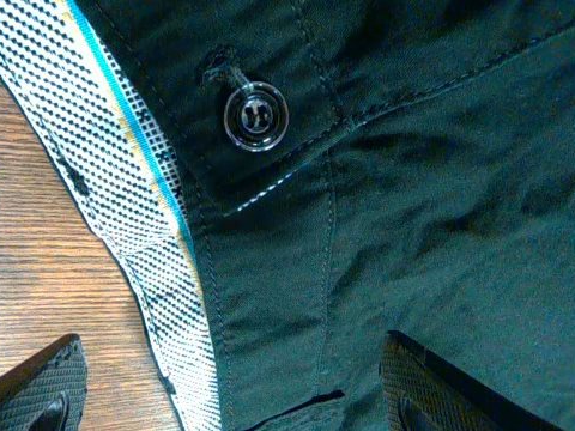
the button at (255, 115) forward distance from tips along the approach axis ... 0.03 m
